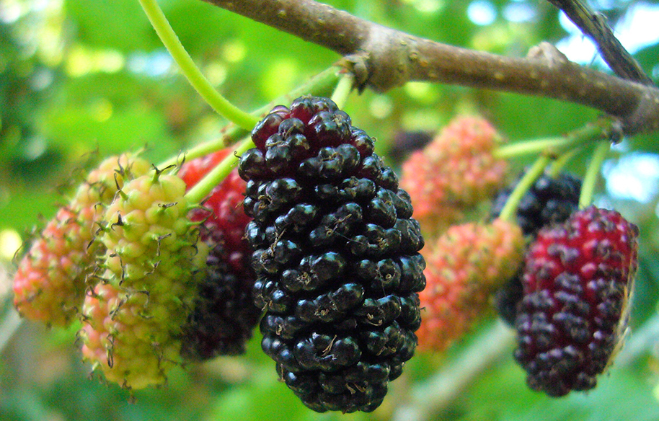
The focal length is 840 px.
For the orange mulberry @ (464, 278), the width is 1 cm.
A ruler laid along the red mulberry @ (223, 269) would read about 2 cm.
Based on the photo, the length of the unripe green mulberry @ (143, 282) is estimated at 2 cm.
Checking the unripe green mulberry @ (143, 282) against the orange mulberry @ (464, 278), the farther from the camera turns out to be the orange mulberry.
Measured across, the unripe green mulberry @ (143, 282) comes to 1 cm.
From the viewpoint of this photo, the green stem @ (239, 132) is 9 cm away.
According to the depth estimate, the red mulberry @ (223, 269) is 8 cm from the camera.
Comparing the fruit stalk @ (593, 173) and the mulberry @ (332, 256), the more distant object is the fruit stalk.
